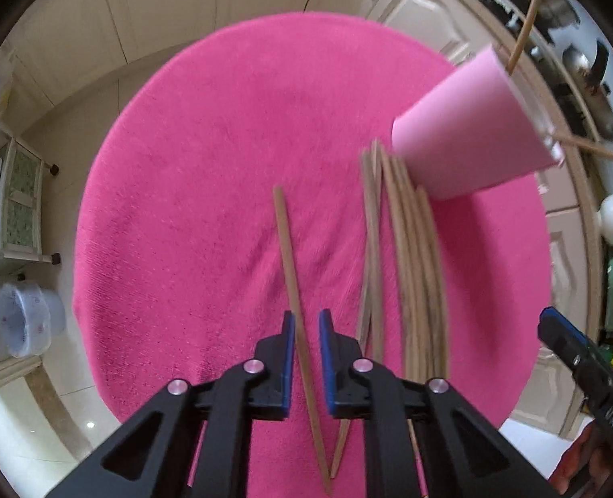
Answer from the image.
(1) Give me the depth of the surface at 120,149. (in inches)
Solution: ~4.3 inches.
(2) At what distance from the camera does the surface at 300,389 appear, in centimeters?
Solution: ~12.5 centimeters.
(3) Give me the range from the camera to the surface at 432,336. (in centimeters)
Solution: ~14.4 centimeters.
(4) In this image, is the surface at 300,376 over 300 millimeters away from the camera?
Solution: No.
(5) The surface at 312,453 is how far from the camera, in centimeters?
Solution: ~12.2 centimeters.
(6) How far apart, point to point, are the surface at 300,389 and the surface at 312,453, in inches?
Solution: ~2.1 inches.
